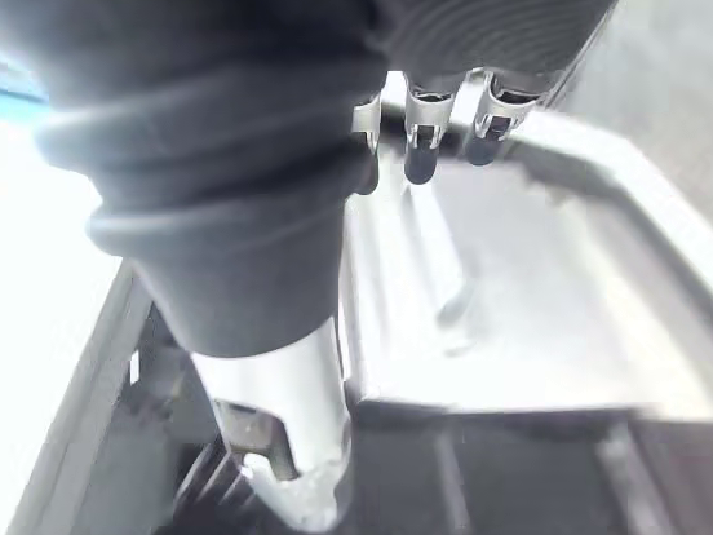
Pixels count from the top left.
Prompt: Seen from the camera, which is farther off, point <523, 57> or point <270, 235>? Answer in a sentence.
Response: Depth comparison of point <523, 57> and point <270, 235>: the farther is point <523, 57>.

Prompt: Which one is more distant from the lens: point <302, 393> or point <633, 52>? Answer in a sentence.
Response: Of point <302, 393> and point <633, 52>, the one sitting further away is point <633, 52>.

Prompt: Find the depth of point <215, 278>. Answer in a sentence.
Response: Point <215, 278> sits 2.2 in from the camera.

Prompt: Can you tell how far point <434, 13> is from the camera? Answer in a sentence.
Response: The distance from the camera to point <434, 13> is 2.6 in.

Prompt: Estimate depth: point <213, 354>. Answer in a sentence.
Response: Point <213, 354> sits 2.5 in from the camera.

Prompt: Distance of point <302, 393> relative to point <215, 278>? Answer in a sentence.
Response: The distance from point <215, 278> to point <302, 393> is 1.1 in.

